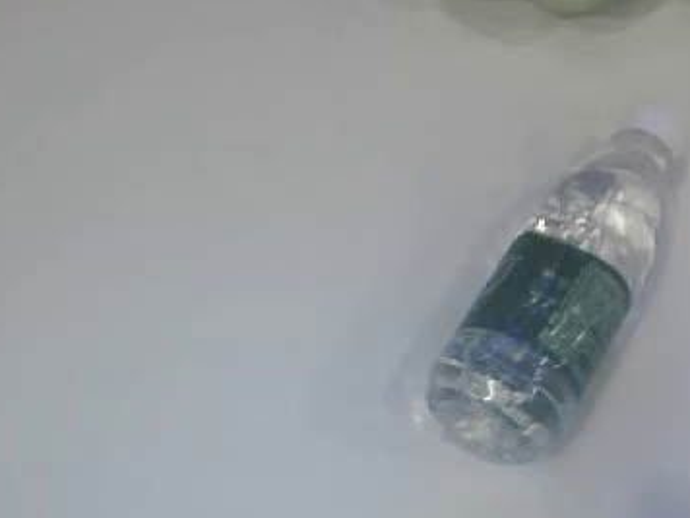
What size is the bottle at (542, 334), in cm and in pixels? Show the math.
Actual size ≈ 18.2 cm
Edge pixels: (469, 450), (677, 124)
Apparent size = √((677 − 469)² + (450 − 124)²) = 387 px
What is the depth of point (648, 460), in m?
0.416
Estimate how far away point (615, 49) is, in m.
0.515
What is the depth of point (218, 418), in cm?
43.2
